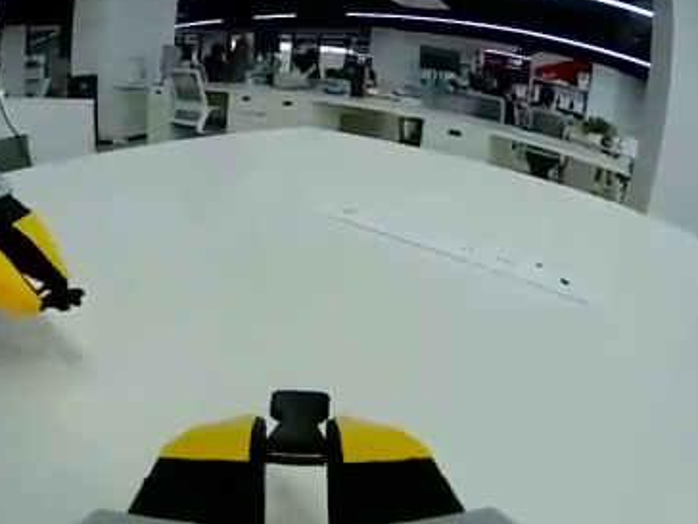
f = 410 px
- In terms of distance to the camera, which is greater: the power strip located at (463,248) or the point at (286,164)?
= point at (286,164)
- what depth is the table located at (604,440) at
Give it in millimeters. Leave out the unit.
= 178
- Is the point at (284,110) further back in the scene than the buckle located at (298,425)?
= Yes.
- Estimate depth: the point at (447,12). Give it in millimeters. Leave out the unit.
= 4915
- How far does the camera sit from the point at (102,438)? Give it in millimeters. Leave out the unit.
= 142
